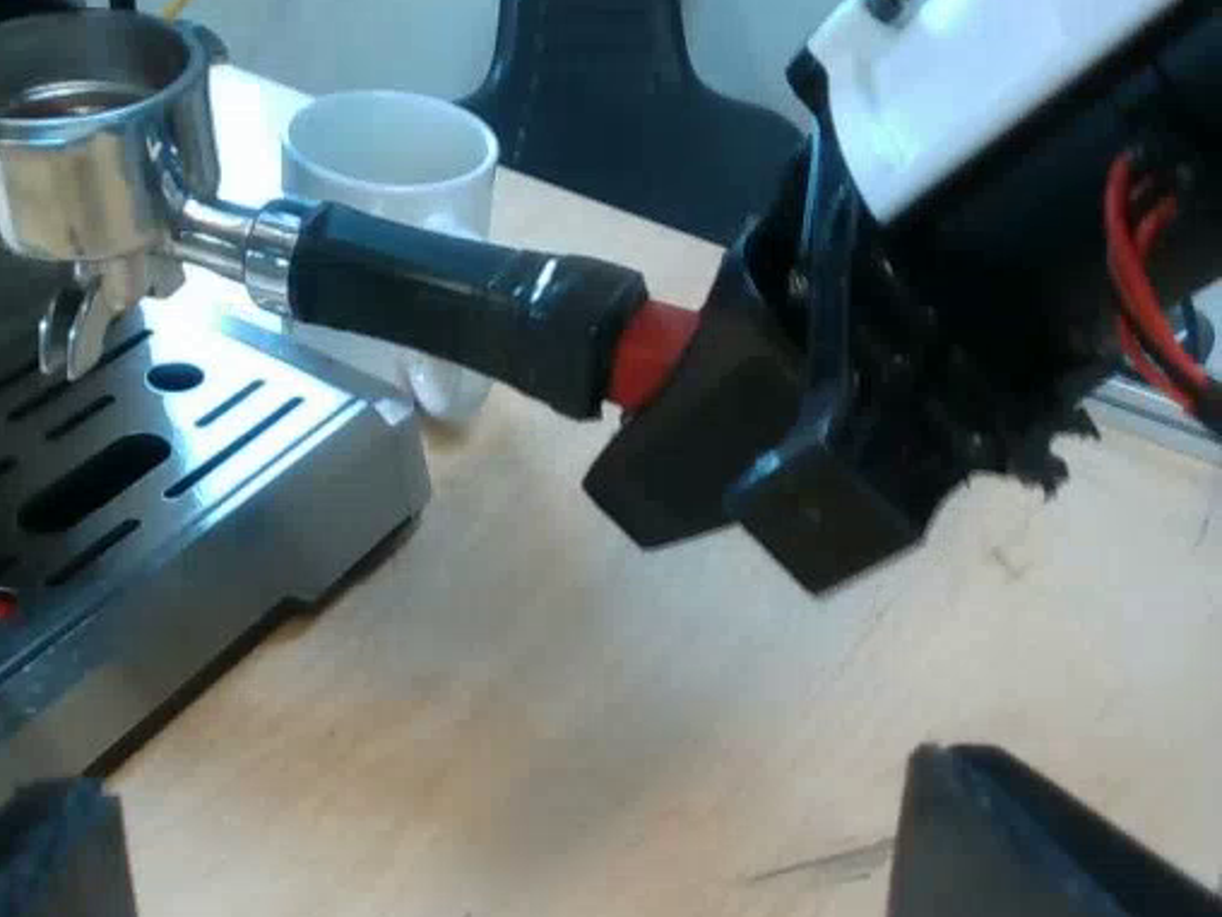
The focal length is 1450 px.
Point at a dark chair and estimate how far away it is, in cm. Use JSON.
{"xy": [609, 73], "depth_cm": 122.3}
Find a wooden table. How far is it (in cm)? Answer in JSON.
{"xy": [573, 749], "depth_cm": 44.8}
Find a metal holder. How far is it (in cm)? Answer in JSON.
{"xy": [80, 123], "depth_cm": 30.8}
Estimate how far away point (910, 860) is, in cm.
11.6
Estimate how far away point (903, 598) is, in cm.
51.6
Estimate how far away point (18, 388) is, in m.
0.467
